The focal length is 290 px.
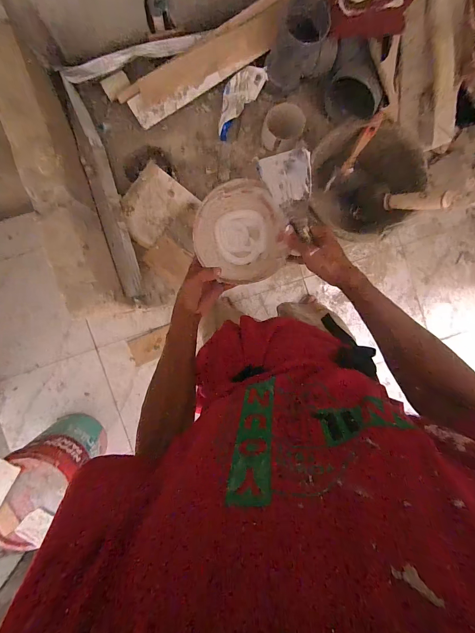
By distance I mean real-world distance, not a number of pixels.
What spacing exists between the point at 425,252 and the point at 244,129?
47.02 inches

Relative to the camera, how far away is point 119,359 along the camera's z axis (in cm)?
139.3

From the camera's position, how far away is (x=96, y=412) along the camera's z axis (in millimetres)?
1427

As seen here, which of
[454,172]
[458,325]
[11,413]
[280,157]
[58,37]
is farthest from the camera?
[458,325]

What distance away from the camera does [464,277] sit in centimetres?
148.6

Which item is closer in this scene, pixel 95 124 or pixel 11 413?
pixel 95 124

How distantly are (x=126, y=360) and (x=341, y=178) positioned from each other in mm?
1192

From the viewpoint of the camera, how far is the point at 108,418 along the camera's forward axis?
1.431 m

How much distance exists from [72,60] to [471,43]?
0.821 m

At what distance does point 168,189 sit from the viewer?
0.662 metres

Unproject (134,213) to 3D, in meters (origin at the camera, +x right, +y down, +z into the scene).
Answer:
(-0.242, -0.245, 0.663)

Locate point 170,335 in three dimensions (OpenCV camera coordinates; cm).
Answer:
(-11.7, 2.9, 51.1)

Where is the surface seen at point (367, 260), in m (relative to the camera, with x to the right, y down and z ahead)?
(0.625, -0.284, 1.409)

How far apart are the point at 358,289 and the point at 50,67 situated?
77.1cm

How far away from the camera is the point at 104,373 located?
1393mm

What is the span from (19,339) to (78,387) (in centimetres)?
34.2

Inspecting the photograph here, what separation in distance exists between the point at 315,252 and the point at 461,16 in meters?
0.587

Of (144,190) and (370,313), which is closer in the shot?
(370,313)

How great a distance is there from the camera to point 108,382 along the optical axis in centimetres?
141.2

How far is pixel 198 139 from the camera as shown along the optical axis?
2.238ft

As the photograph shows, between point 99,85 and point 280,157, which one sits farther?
point 99,85

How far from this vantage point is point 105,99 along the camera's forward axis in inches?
24.60

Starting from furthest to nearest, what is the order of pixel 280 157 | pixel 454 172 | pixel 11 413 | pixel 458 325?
1. pixel 458 325
2. pixel 11 413
3. pixel 454 172
4. pixel 280 157
